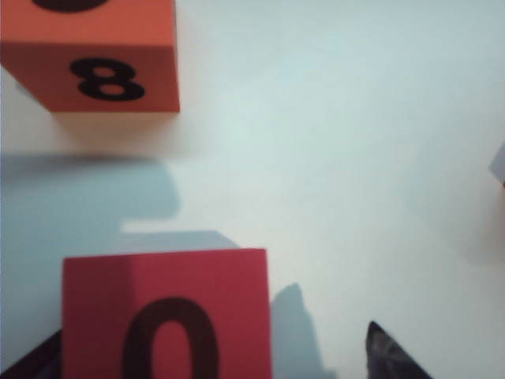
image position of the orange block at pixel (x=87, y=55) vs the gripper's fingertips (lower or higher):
Higher.
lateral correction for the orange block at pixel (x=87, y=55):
Left.
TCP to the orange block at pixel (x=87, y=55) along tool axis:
4.4 cm.
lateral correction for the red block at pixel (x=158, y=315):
Left.
